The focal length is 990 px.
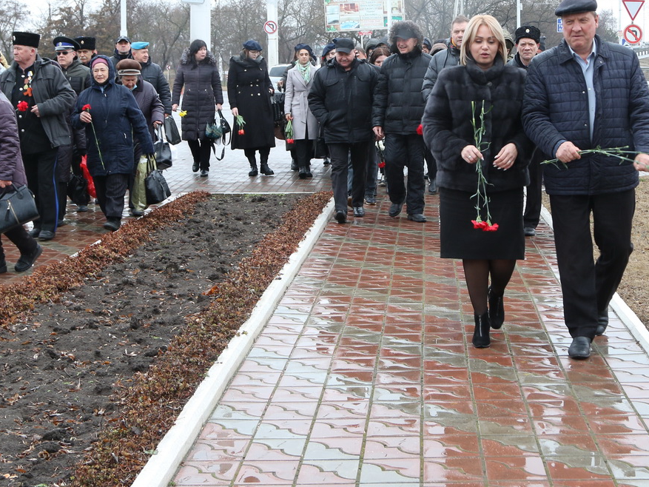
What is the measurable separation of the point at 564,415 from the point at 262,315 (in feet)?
7.59

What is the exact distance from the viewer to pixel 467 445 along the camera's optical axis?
14.4ft

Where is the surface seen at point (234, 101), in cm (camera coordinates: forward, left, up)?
(1408, 127, 203)

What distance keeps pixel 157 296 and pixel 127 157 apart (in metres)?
3.31

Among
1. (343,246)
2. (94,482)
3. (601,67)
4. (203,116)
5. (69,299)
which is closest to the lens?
(94,482)

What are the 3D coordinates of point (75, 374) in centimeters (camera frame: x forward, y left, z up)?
(553, 136, -71)

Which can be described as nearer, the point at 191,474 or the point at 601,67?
the point at 191,474

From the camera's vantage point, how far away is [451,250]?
583 cm

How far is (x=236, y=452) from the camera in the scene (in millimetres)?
4422

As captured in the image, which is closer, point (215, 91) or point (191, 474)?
point (191, 474)

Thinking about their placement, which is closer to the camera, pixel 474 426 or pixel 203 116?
pixel 474 426

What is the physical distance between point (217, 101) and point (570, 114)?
8.93 metres

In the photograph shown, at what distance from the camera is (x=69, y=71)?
1068 cm

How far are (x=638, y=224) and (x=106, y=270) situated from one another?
5.63 meters

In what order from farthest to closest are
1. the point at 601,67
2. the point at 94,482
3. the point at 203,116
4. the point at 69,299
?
the point at 203,116, the point at 69,299, the point at 601,67, the point at 94,482

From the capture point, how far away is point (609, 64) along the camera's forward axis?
542cm

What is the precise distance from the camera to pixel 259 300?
268 inches

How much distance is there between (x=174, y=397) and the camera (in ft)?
16.4

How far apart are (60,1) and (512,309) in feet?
171

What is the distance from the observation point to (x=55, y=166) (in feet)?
31.8

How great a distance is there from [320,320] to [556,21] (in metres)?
62.0

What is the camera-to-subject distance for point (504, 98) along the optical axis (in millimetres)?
5697

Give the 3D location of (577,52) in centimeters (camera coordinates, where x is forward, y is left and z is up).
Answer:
(548, -142, 108)
